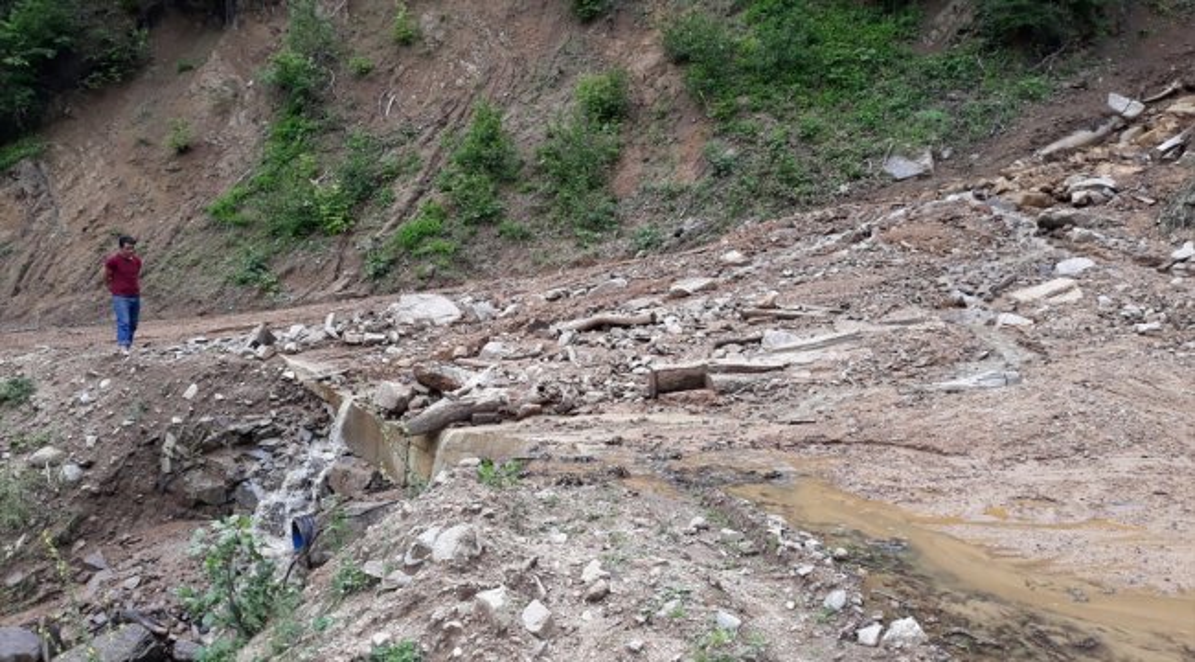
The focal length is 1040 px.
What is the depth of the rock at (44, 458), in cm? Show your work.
Endpoints: (27, 461), (65, 453)
Real span ≈ 36.3 cm
Span in the image = √((65 - 27)² + (461 - 453)²) = 39 px
Depth = focal length · real span / span in the image = 1040 · 36.3 / 39 = 968.0 cm
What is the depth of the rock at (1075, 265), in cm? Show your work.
Endpoints: (1054, 271), (1095, 262)
Real span ≈ 35.0 cm
Span in the image = √((1095 - 1054)² + (271 - 262)²) = 42 px
Depth = focal length · real span / span in the image = 1040 · 35.0 / 42 = 866.7 cm
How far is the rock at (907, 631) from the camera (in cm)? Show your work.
Endpoints: (882, 640), (926, 633)
Real span ≈ 16.6 cm
Span in the image = √((926 - 882)² + (640 - 633)²) = 45 px
Depth = focal length · real span / span in the image = 1040 · 16.6 / 45 = 383.6 cm
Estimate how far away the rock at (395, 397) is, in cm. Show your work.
Endpoints: (371, 396), (413, 396)
Real span ≈ 34.1 cm
Span in the image = 413 - 371 = 42 px
Depth = focal length · real span / span in the image = 1040 · 34.1 / 42 = 844.4 cm
